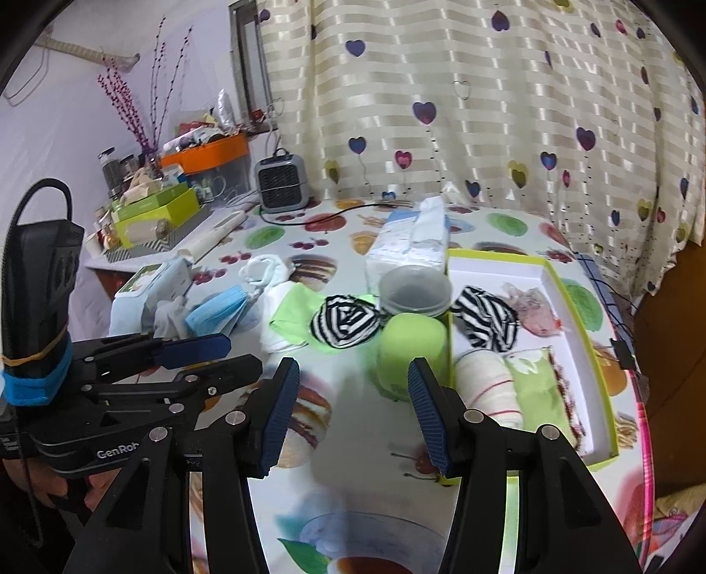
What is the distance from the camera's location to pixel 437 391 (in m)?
0.092

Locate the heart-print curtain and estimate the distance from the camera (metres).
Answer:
(486, 101), 0.466 metres

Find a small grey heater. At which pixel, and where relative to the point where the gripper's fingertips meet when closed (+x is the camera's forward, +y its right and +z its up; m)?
(283, 183), offset (0.436, -0.155, 0.293)

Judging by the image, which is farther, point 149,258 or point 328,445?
point 149,258

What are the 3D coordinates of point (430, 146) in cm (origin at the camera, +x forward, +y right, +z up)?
(61.4, 20.8, 39.3)

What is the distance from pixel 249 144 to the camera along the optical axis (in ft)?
2.478

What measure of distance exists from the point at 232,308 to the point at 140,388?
0.218m

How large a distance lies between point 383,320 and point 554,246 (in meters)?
0.367

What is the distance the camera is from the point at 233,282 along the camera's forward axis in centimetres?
39.3

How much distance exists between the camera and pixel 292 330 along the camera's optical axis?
0.896ft

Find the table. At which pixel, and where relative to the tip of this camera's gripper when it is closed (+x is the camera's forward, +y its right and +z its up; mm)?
[375,499], offset (25, 17, -109)

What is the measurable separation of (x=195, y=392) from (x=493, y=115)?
0.746 m

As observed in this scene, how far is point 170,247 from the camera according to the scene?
1.818ft

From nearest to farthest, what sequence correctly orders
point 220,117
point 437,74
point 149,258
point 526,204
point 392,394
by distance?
point 392,394 < point 437,74 < point 149,258 < point 526,204 < point 220,117

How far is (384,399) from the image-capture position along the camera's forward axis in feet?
0.730

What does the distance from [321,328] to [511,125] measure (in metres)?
0.657

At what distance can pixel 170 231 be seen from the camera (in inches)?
22.43

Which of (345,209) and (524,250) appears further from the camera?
(345,209)

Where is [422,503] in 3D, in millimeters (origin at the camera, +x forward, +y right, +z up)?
(147, 51, -147)

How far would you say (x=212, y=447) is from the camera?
0.204 ft

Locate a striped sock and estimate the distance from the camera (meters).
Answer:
[486, 315], 0.223 meters
